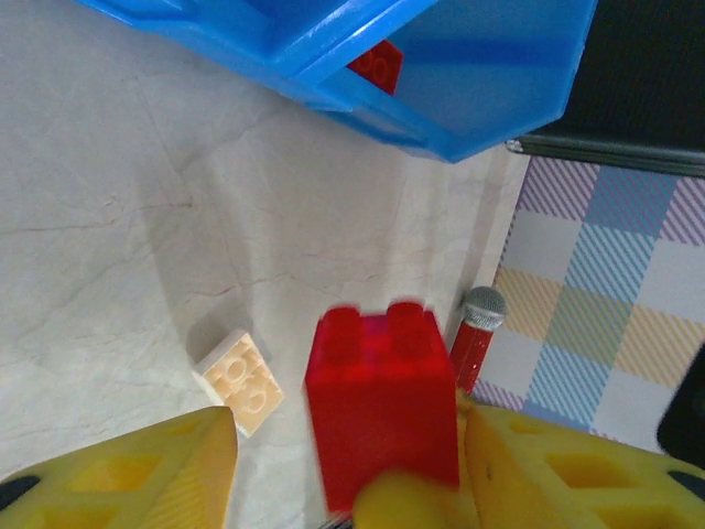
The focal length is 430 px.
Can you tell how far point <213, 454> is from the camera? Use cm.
7.9 centimetres.

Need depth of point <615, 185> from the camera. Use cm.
55.8 centimetres.

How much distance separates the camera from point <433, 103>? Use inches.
10.9 inches.

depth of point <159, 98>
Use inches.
7.0 inches.

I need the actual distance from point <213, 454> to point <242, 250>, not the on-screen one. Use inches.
6.6 inches.

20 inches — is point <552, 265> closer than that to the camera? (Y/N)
N.

